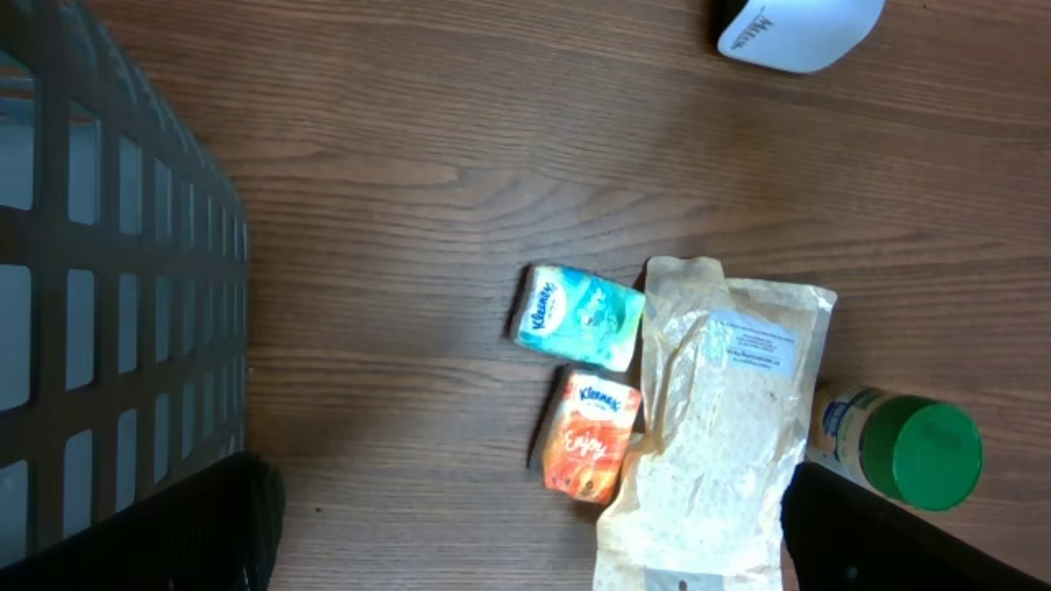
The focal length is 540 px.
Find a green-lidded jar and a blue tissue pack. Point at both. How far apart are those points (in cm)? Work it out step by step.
Green-lidded jar: pixel (912, 452), depth ≈ 31.2 cm
Blue tissue pack: pixel (578, 316), depth ≈ 32.7 cm
Gap across the image ≈ 21.2 cm
Depth gap = 32.7 - 31.2 = 1.5 cm
Distance = √(gap across the image² + depth gap²) = √(21.2² + 1.5²) = 21.3 cm
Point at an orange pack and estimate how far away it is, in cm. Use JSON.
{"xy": [587, 434], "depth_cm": 33.2}
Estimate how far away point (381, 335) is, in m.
0.33
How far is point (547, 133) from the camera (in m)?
0.35
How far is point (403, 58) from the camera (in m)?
0.33
